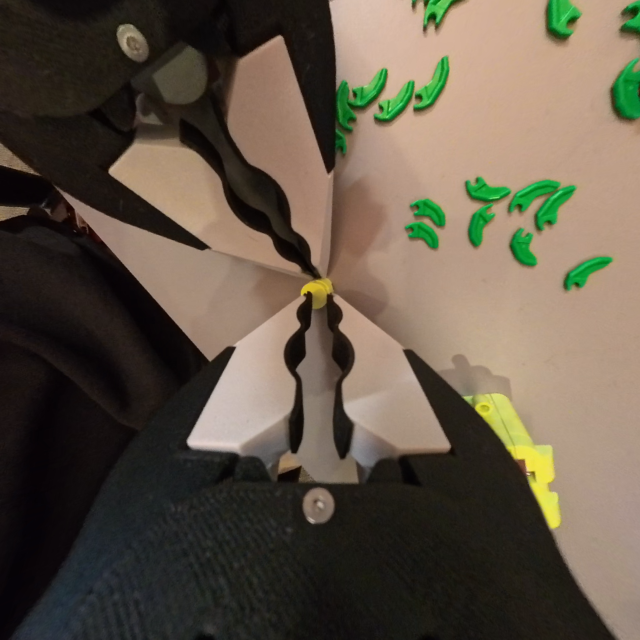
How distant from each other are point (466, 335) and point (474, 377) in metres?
0.029

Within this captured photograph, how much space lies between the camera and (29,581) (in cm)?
16.2

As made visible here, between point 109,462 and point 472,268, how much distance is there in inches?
10.89

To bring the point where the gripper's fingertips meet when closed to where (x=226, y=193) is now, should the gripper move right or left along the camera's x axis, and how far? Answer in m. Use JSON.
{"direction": "left", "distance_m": 0.034}

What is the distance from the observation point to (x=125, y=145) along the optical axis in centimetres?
7.7

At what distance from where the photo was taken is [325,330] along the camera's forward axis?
0.581 ft

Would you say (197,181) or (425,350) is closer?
(197,181)

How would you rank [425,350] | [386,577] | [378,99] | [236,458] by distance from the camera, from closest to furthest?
[386,577], [236,458], [378,99], [425,350]

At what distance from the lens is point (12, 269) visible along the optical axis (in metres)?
0.164

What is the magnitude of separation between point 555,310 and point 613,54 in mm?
101

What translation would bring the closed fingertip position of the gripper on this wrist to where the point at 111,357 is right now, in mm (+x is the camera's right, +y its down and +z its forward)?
(-145, 40, 33)

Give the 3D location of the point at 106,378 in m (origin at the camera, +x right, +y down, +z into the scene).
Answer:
(-0.144, 0.040, 0.182)

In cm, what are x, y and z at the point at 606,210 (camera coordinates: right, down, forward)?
(12.4, -4.7, 11.6)

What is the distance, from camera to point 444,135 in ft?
0.398

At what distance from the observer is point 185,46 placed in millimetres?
79

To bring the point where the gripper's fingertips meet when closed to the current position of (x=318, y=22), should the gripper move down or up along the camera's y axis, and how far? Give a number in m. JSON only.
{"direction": "up", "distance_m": 0.063}

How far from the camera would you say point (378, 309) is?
162 millimetres

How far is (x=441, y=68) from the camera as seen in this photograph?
0.111 meters

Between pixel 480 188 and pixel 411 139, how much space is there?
0.039 m

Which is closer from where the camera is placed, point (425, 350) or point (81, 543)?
point (81, 543)

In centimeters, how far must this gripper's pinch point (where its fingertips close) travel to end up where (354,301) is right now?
2.4

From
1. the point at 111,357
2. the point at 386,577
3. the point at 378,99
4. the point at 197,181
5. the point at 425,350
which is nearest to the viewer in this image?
the point at 386,577

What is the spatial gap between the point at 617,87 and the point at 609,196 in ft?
0.127

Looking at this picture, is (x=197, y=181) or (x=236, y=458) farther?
(x=197, y=181)

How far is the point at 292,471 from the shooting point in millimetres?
253

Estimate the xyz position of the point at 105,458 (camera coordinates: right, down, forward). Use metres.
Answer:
(-0.158, 0.102, 0.198)

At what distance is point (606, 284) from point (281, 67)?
0.163 meters
